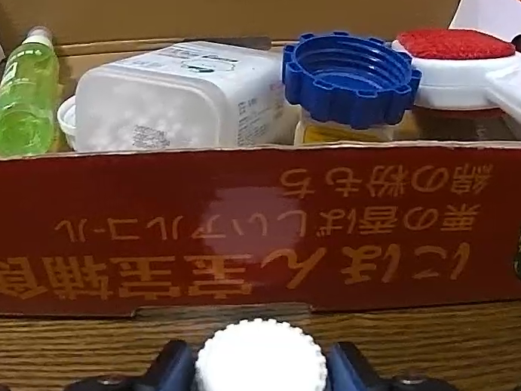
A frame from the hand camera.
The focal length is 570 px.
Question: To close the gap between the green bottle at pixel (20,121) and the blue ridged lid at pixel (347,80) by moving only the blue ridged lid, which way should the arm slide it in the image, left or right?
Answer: left

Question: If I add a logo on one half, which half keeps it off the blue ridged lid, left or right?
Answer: left

